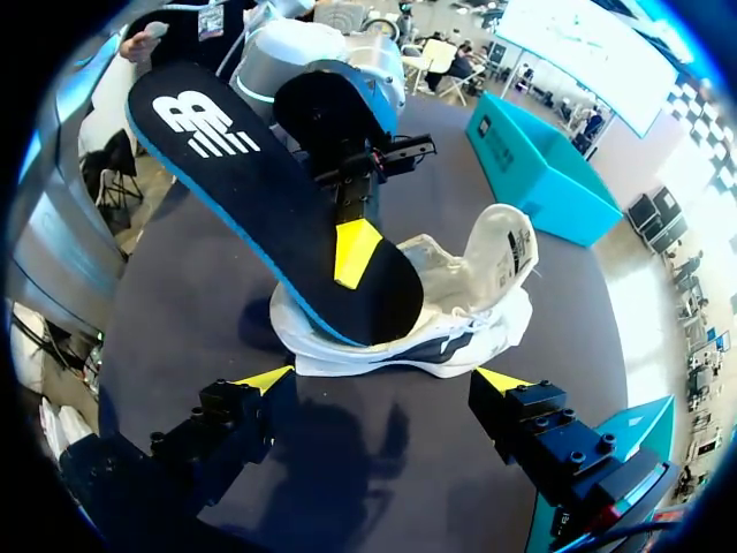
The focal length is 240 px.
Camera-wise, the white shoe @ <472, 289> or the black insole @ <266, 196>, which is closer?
The black insole
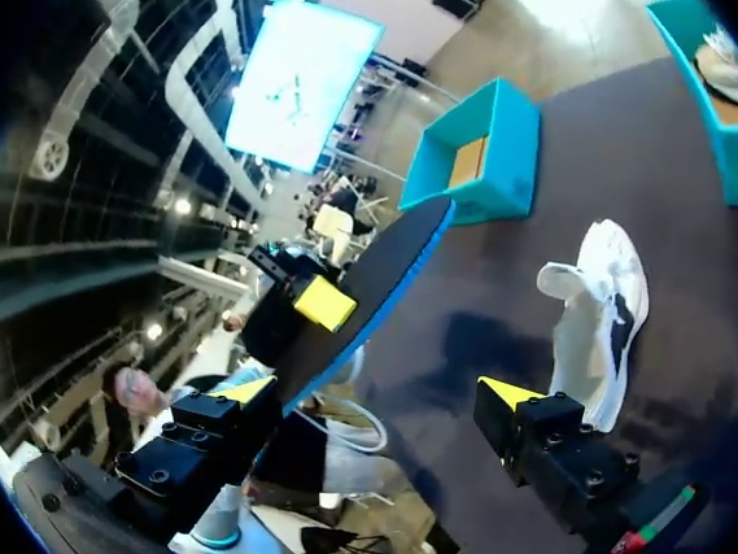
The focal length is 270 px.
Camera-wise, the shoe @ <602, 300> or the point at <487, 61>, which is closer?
The shoe @ <602, 300>
